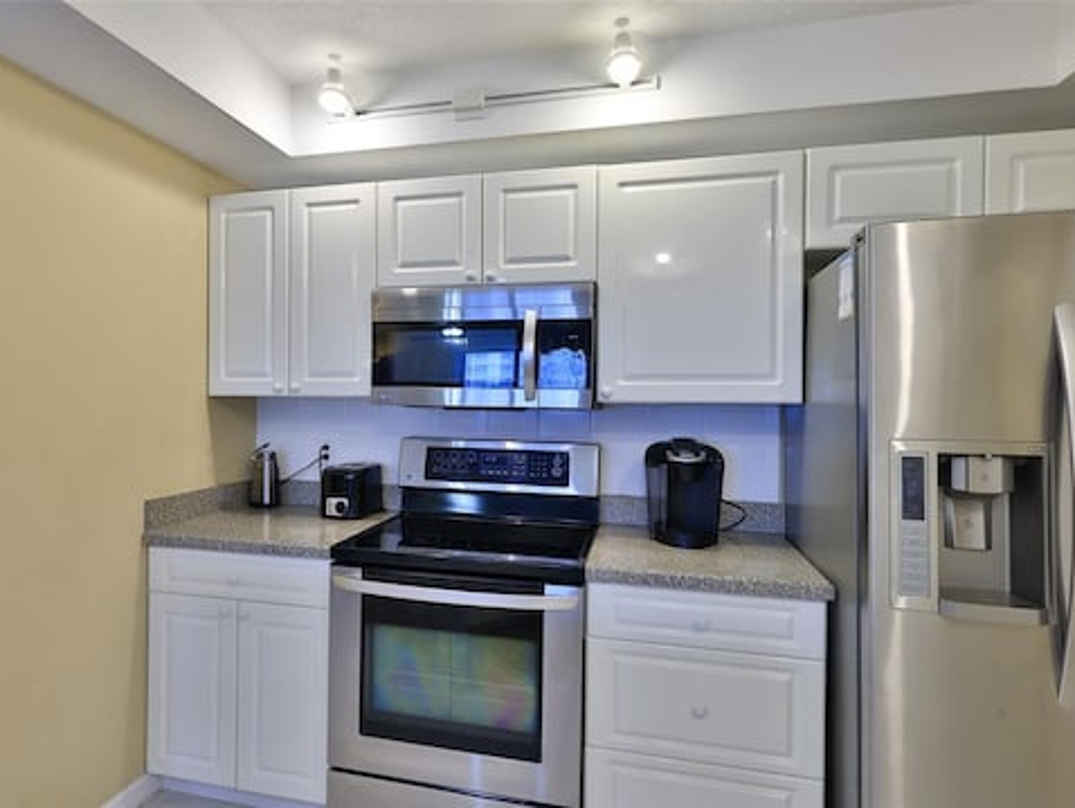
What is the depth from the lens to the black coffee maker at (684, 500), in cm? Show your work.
Edges: (684, 437), (684, 548)
Actual size across the view ≈ 35.8 cm
Size in pixels = 548 - 437 = 111 px
Focal length ≈ 600 px
Depth = focal length × actual size / size in pixels = 600 × 35.8 / 111 = 193.5 cm
